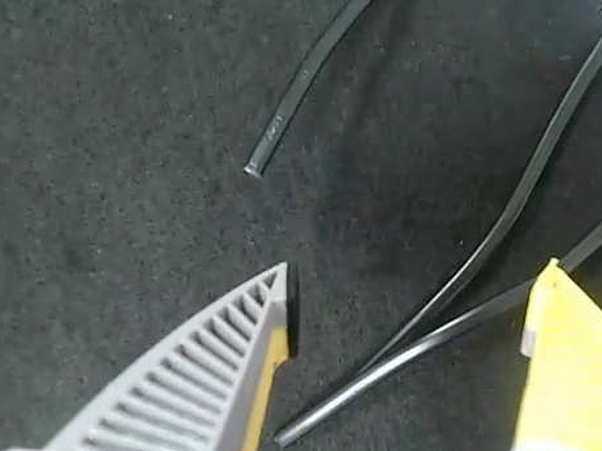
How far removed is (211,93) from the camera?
0.18 m

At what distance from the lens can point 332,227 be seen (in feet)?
0.59

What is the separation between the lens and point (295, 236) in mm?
180

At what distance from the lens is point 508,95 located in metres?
0.18

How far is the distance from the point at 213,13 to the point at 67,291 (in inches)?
3.78

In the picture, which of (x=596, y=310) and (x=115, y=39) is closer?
(x=596, y=310)

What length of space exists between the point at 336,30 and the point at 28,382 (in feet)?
0.47

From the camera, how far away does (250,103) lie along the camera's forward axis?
0.596 ft

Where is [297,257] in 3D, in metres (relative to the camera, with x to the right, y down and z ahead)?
(-0.001, 0.010, 0.180)

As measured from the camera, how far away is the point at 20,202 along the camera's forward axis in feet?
0.61

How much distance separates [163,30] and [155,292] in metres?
0.08

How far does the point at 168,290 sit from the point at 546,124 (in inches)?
4.92

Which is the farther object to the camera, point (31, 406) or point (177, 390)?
point (31, 406)

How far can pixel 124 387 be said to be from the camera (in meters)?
0.09

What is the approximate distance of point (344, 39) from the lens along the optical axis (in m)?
0.18

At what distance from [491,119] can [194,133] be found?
91 millimetres

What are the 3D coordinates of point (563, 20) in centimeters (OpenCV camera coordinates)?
(8.0, -6.3, 17.6)

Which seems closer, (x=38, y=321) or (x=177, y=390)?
(x=177, y=390)

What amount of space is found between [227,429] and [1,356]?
4.98 inches

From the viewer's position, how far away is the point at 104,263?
0.603 feet

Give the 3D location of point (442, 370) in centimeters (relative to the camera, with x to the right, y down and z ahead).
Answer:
(4.2, 4.3, 17.7)
